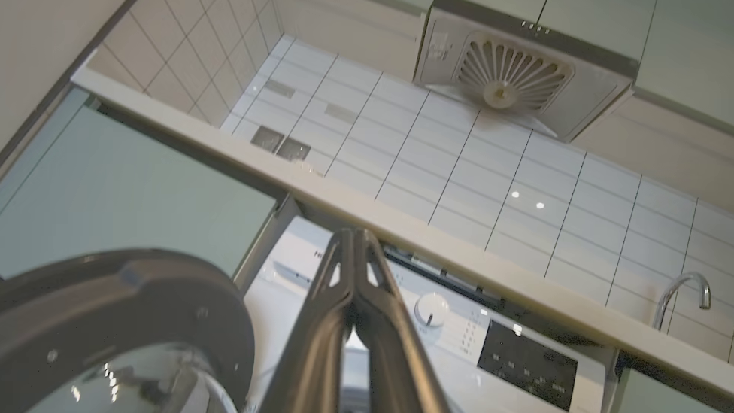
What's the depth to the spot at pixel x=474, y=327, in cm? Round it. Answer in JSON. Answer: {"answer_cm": 55}
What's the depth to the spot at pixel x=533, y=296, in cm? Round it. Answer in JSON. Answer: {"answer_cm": 52}
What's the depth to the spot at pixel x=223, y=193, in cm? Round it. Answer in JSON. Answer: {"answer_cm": 65}
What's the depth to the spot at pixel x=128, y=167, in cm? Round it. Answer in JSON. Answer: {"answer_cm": 67}
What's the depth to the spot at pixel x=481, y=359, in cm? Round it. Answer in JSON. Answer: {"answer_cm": 53}
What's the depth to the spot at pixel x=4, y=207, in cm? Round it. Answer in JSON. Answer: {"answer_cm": 67}
